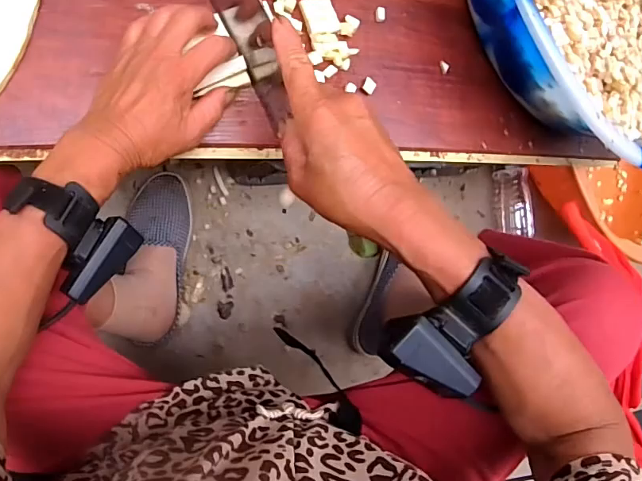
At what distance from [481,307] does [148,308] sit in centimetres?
38.6

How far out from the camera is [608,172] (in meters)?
0.931

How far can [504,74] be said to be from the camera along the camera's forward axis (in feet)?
1.510

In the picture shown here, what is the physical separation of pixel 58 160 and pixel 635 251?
809mm

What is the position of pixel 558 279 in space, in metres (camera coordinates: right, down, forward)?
(0.182, 0.032, 0.341)

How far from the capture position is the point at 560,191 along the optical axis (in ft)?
2.550

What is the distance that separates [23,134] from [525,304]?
39.1 centimetres

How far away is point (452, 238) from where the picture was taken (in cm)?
28.8

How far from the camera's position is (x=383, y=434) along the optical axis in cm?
39.6

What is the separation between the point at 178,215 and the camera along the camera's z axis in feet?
1.980

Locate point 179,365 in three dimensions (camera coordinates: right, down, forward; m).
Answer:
(-0.193, 0.179, 0.651)

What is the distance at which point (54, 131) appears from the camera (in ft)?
1.124

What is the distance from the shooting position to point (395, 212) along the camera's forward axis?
284 millimetres

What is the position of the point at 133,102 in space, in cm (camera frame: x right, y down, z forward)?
(-12.9, -9.6, 31.2)

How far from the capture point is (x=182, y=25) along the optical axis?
32.1cm
